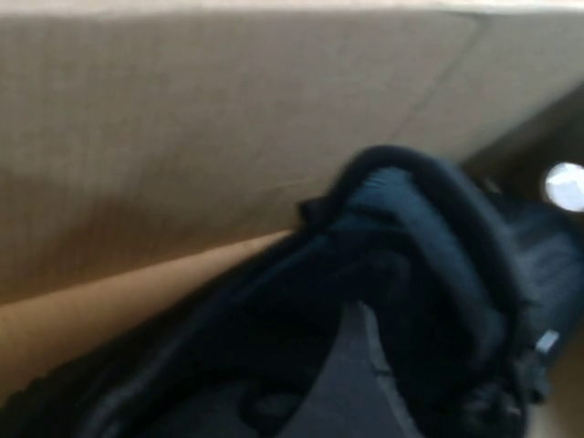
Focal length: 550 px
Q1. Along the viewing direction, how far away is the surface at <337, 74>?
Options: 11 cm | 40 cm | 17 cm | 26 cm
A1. 17 cm

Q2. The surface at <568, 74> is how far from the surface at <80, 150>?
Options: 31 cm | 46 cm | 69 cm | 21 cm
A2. 21 cm

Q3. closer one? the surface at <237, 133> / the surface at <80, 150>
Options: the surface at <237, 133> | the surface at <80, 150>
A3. the surface at <80, 150>

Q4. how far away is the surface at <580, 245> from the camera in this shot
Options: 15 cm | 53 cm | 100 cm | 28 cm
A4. 28 cm

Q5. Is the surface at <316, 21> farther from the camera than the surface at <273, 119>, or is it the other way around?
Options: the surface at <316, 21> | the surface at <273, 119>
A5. the surface at <273, 119>

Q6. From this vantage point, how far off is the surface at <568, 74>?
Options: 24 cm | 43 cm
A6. 24 cm

